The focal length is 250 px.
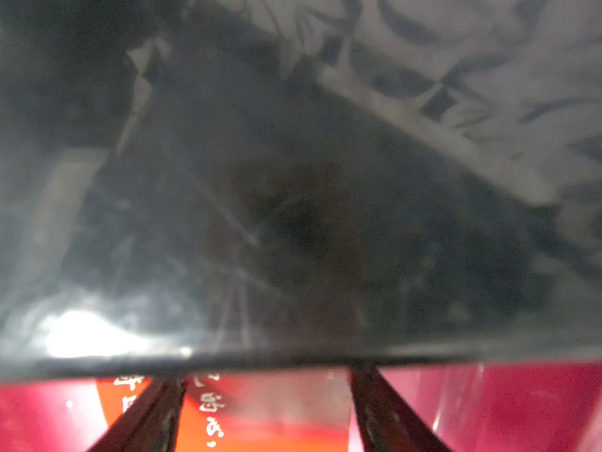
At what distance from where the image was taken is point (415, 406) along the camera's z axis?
25.1 centimetres

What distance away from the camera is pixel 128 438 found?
5.6 centimetres

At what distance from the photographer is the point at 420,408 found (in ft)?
0.816

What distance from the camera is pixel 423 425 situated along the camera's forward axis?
0.221ft

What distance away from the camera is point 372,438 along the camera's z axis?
0.084m

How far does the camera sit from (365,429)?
89 millimetres

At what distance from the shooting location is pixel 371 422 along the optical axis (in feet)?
0.271

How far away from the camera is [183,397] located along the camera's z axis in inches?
2.75

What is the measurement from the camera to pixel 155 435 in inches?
2.33
